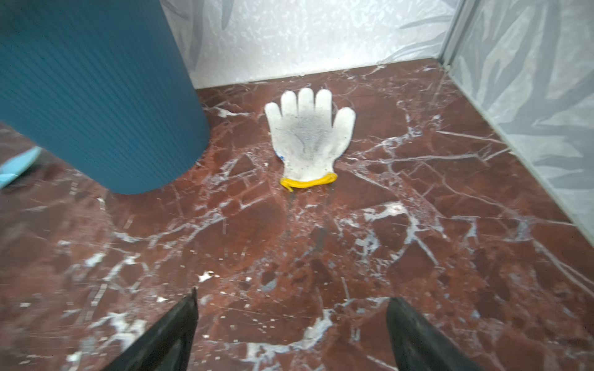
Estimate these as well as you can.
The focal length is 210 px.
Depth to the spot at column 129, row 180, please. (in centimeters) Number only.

29.2

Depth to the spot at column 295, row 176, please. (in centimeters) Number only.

28.8

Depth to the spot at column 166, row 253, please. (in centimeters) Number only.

26.0

